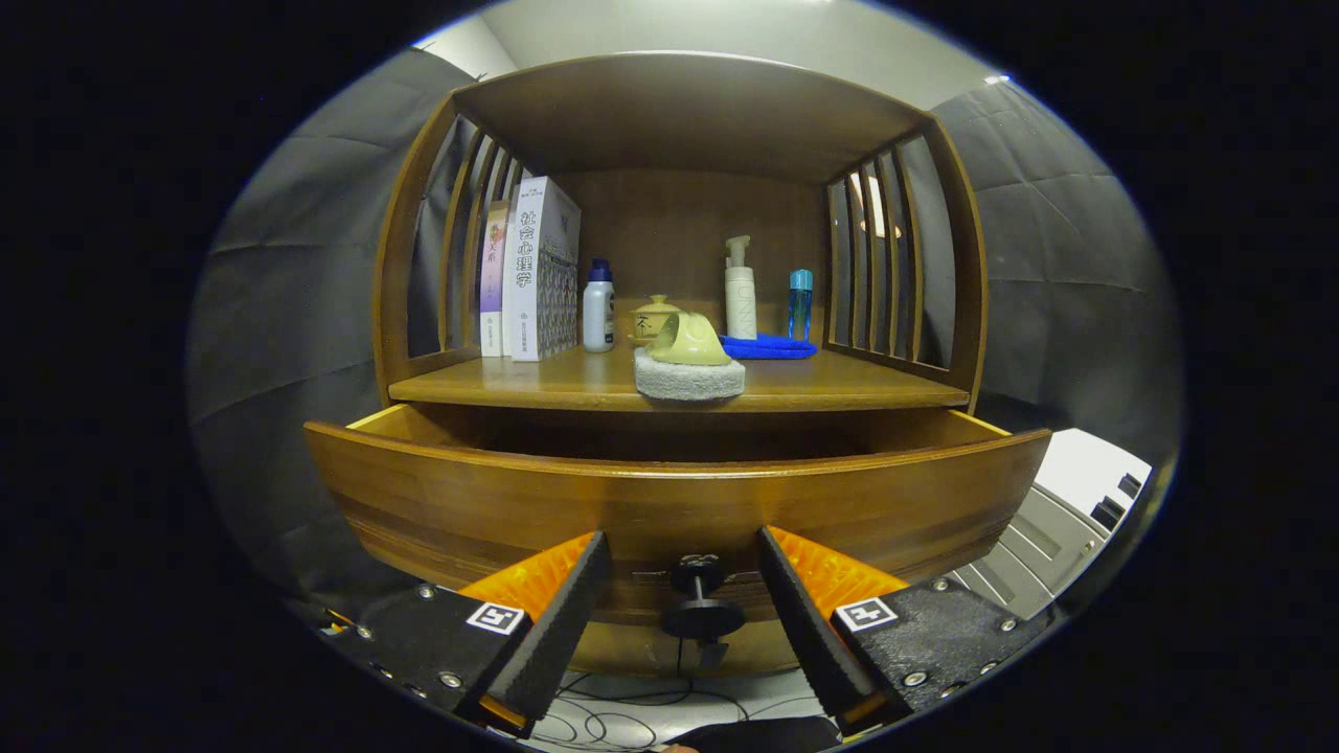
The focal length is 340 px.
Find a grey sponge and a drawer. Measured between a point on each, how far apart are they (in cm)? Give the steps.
Grey sponge: pixel (666, 380), depth ≈ 22.4 cm
Drawer: pixel (467, 484), depth ≈ 14.0 cm
Difference in the image plane ≈ 11.4 cm
Depth difference = 22.4 − 14.0 = 8.4 cm
Distance = √(difference in the image plane² + depth difference²) = √(11.4² + 8.4²) = 14.2 cm
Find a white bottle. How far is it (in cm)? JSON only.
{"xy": [741, 306], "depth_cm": 47.2}
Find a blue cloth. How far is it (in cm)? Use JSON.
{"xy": [774, 346], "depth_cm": 41.4}
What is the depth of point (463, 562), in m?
0.152
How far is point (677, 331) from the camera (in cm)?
23.9
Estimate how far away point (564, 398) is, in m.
0.237
